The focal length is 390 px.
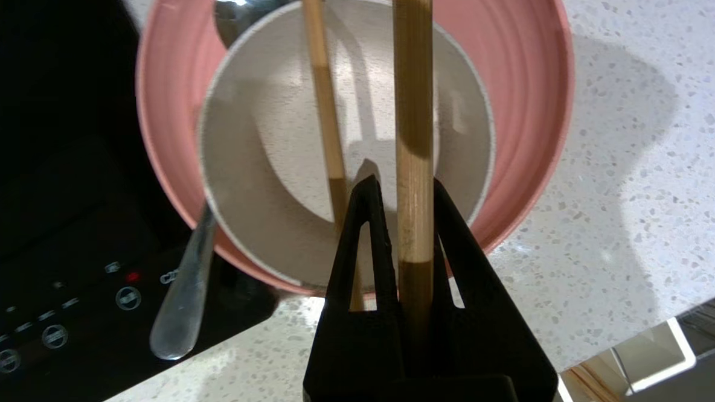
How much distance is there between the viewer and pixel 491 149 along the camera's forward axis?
0.149m

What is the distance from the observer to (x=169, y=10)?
19.0cm

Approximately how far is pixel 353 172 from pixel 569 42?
114 millimetres

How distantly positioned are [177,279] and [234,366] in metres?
0.070

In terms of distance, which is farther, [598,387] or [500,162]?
[598,387]

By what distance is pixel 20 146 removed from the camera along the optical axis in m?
0.221

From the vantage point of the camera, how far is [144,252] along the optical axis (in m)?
0.214

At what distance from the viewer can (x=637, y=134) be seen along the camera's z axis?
190mm

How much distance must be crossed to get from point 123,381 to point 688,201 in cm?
31.0

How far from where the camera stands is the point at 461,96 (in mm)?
166

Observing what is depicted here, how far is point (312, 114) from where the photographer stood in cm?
20.3

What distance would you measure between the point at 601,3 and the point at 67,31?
11.12 inches

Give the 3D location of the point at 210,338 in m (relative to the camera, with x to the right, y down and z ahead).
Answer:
(-0.079, 0.074, 0.211)

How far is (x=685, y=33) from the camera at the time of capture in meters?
0.184

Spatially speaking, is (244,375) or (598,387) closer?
(244,375)

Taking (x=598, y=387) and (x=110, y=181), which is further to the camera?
(x=598, y=387)

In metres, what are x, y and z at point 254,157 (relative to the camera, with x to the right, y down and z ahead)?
(-0.051, -0.021, 0.194)

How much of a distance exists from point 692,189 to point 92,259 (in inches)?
12.38

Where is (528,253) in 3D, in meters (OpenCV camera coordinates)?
(0.088, 0.027, 0.198)

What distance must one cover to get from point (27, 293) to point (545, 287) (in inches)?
11.02

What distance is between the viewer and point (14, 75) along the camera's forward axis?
8.73 inches
